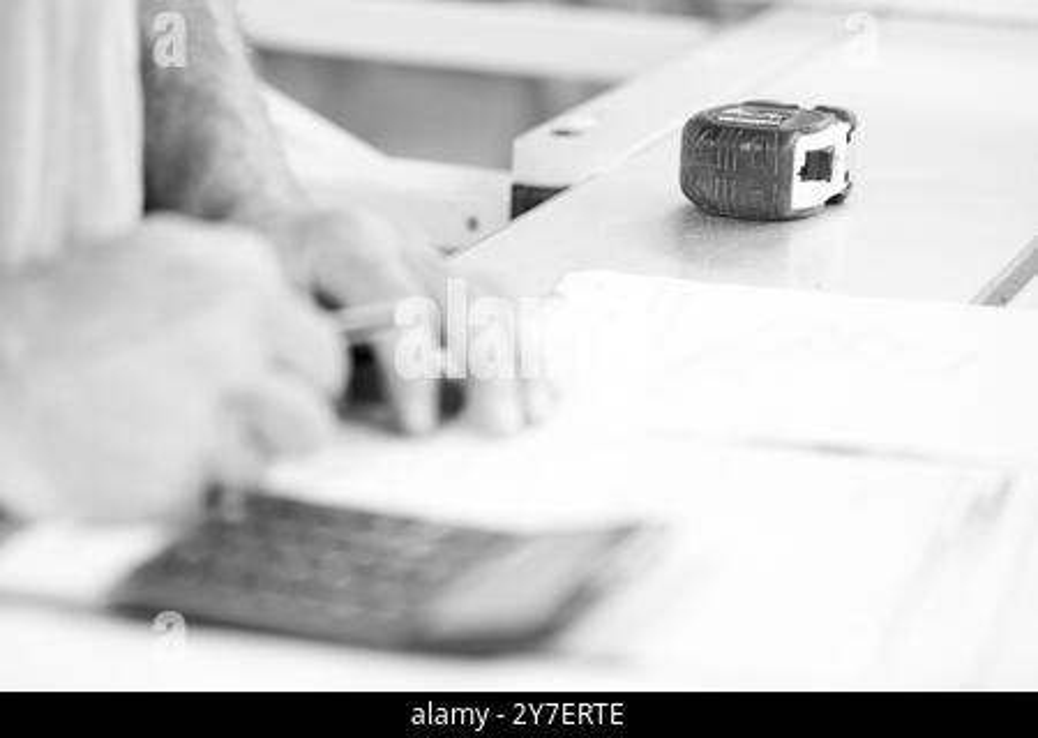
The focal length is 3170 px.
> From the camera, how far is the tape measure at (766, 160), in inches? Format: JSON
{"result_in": 57.4}
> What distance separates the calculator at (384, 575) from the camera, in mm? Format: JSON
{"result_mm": 1023}
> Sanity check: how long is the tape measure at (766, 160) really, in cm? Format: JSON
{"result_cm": 7.9}
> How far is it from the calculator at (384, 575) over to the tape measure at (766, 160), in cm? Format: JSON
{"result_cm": 49.1}
